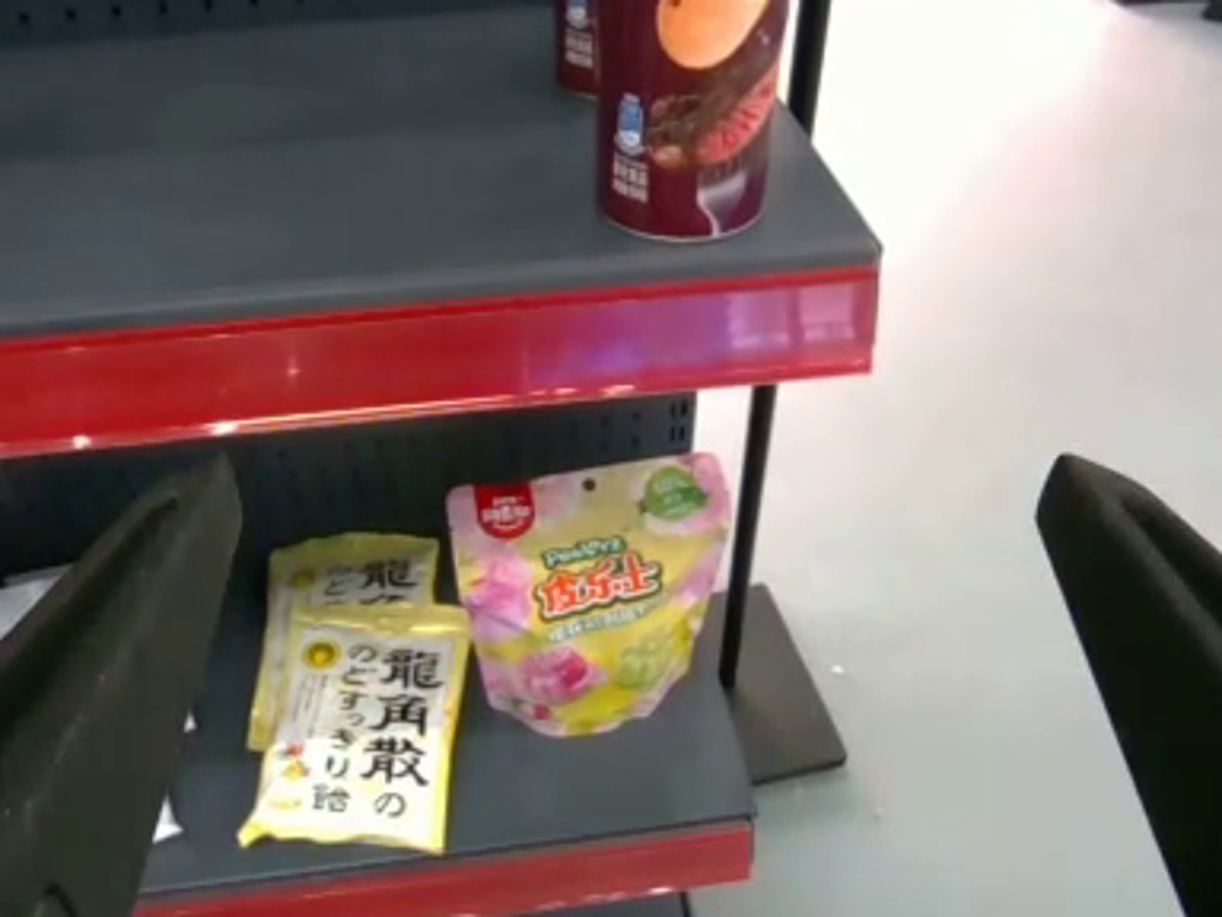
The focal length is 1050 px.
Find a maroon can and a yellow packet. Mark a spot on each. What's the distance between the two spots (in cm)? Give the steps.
Maroon can: pixel (695, 14), depth: about 33.6 cm
Yellow packet: pixel (354, 768), depth: about 70.5 cm
Difference in the image plane: about 37.0 cm
Depth difference = 70.5 - 33.6 = 36.9 cm
Total distance = sqrt(difference in the image plane^2 + depth difference^2) = sqrt(37.0^2 + 36.9^2) = 52.3 cm
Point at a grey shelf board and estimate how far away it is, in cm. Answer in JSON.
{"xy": [272, 173], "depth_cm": 44.5}
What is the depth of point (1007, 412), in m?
1.82
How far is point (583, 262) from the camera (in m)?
0.38
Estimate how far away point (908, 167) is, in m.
2.30
